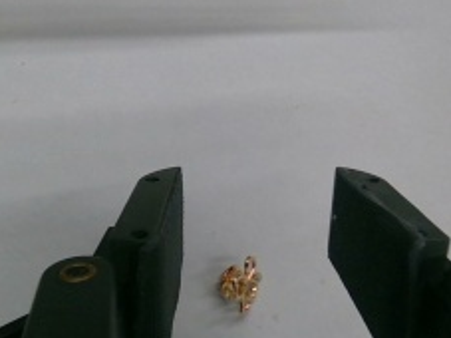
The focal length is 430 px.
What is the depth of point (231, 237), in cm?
15.5
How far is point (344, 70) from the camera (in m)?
0.20
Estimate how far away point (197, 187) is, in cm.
15.8
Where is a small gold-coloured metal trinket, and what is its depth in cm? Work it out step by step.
Location: (241, 285)
Edge pixels: (228, 300), (255, 265)
Span in the image = sqrt((255 - 228)^2 + (300 - 265)^2) = 44 px
Actual span: about 1.5 cm
Depth = focal length * actual span / span in the image = 430 * 1.5 / 44 = 14.7 cm
